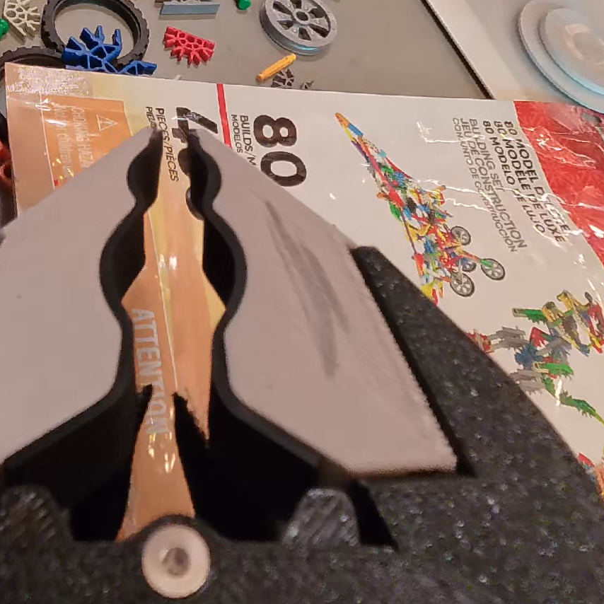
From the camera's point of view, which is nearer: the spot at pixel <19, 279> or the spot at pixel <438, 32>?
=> the spot at pixel <19, 279>
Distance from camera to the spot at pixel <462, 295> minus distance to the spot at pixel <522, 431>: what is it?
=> approximately 17.0 cm
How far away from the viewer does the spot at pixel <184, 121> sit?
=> approximately 20.7 cm
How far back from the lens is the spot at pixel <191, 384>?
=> approximately 18.3 cm
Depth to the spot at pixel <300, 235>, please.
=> approximately 10.0 cm
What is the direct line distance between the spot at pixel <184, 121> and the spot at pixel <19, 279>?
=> approximately 14.3 cm
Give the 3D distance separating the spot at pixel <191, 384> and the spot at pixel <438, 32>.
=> approximately 24.5 cm
